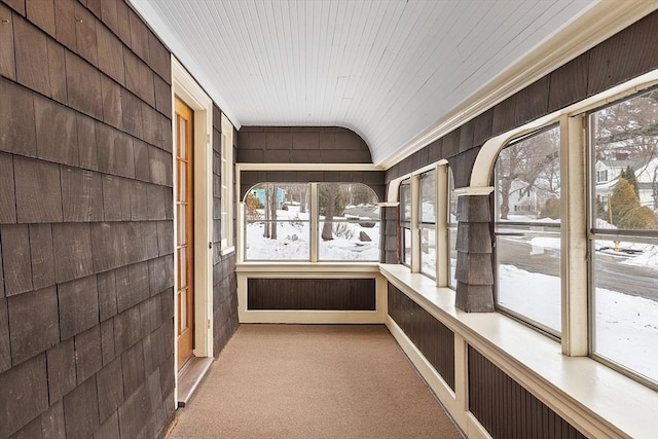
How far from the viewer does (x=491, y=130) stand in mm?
2496

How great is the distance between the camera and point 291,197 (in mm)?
5875

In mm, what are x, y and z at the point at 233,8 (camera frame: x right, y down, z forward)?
(-538, -1192, 2389)

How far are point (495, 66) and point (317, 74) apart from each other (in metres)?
1.85

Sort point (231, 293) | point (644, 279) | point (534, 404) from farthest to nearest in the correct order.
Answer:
1. point (231, 293)
2. point (534, 404)
3. point (644, 279)

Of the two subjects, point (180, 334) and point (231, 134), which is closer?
point (180, 334)

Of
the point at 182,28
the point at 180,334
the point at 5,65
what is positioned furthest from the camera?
the point at 180,334

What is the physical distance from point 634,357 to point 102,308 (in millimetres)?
2196

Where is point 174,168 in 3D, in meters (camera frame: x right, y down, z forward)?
(-1.02, -0.34, 2.78)

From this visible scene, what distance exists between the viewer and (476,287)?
2779mm

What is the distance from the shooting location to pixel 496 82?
86.2 inches

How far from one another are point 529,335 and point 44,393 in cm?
219

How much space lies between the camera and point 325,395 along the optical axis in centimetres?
335

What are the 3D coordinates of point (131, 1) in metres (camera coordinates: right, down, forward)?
(-0.99, -1.09, 2.11)

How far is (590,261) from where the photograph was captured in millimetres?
1866

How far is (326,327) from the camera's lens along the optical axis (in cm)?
543

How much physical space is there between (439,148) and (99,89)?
101 inches

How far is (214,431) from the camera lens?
9.12 feet

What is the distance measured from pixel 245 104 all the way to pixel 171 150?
204cm

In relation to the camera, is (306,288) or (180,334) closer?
(180,334)

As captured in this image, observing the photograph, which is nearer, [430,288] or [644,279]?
[644,279]

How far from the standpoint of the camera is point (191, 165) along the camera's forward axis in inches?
145

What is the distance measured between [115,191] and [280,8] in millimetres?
1362
